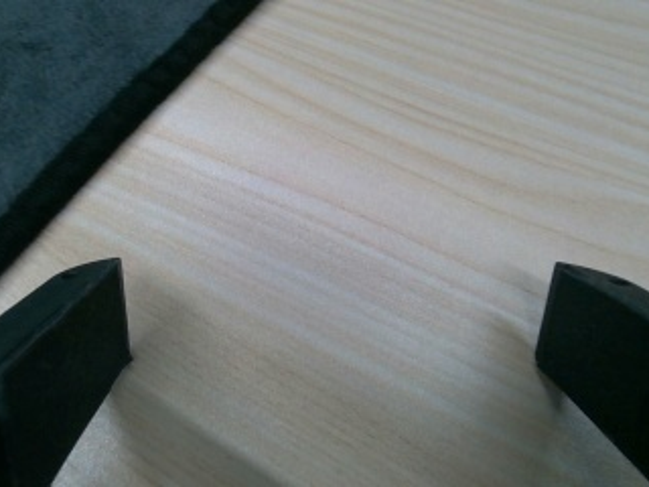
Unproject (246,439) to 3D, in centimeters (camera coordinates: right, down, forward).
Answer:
(-1.6, 4.0, 8.8)

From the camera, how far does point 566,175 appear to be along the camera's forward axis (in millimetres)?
126

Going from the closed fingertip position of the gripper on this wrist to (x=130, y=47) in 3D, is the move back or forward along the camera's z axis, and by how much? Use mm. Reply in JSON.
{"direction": "forward", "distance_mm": 24}

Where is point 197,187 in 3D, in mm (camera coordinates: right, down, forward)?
(-34, -15, 115)

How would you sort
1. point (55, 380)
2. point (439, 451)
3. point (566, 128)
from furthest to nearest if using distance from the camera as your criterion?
point (566, 128) > point (439, 451) > point (55, 380)

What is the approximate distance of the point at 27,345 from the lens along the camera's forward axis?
0.172 ft

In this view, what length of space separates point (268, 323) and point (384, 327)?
0.026 m

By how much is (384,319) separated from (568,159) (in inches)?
2.88

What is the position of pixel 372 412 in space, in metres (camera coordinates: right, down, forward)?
(0.010, 0.035, 0.093)

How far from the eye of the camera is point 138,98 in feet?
0.421

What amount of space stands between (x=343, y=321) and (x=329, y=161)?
4.6cm

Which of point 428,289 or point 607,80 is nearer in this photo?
point 428,289

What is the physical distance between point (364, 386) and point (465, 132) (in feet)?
0.258

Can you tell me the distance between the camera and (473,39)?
15.0 centimetres

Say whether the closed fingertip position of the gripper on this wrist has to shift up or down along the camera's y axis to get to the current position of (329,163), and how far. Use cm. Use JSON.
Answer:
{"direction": "up", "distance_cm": 2.9}

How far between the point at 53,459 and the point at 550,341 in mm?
88

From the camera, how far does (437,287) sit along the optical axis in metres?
0.107

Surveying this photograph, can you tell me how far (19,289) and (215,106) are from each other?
7.2cm

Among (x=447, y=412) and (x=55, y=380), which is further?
(x=447, y=412)

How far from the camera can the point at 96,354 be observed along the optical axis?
0.069 metres

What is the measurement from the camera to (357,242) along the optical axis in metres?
0.111

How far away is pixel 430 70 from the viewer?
14.2cm

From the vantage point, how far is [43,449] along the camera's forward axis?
56 millimetres

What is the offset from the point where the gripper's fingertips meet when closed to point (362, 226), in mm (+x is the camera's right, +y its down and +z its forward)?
(10, -11, 1)

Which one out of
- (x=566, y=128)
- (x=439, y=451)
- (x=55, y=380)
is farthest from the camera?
(x=566, y=128)

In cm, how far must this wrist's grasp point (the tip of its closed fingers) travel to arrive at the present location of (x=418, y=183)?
3.5

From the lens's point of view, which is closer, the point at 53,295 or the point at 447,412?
the point at 53,295
